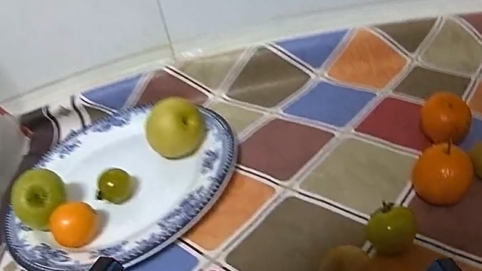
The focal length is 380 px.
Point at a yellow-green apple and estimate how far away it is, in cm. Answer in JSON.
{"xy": [176, 119], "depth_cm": 29.7}
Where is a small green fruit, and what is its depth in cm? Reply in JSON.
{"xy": [114, 184], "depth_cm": 27.4}
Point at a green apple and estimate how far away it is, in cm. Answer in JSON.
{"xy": [37, 197], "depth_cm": 25.1}
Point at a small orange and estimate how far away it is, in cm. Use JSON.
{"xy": [72, 224], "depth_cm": 23.9}
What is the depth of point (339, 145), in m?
0.302
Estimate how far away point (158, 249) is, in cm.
22.5
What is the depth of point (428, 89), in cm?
35.0
